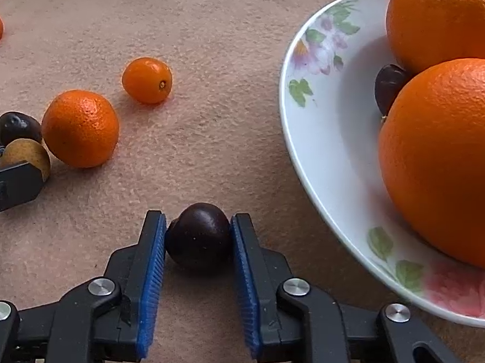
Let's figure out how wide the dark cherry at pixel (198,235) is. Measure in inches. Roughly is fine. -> 1 in
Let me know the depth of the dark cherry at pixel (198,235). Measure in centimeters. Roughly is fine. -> 11 cm
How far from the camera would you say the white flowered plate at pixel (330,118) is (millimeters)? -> 127 mm
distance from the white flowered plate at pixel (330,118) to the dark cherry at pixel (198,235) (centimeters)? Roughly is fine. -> 7 cm
